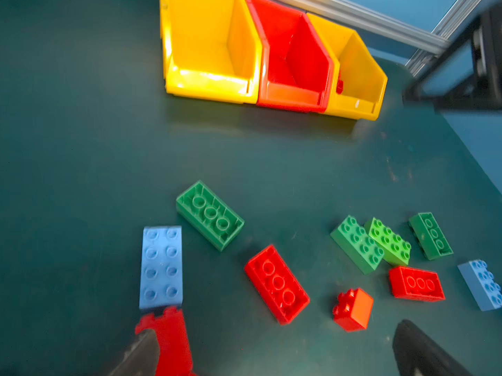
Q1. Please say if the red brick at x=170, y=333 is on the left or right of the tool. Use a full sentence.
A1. Relative to the end effector, the red brick at x=170, y=333 falls on the left.

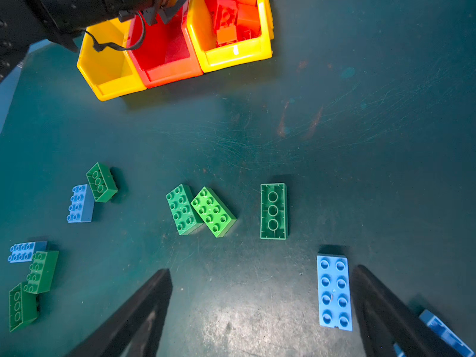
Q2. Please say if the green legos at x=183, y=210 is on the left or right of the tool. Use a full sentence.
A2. Relative to the end effector, the green legos at x=183, y=210 falls on the left.

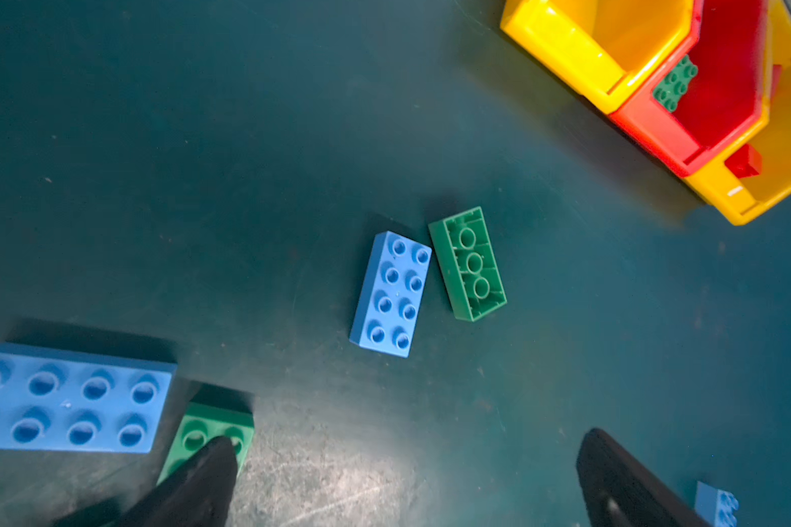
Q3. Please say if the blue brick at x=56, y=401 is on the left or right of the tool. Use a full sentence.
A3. Relative to the end effector, the blue brick at x=56, y=401 falls on the left.

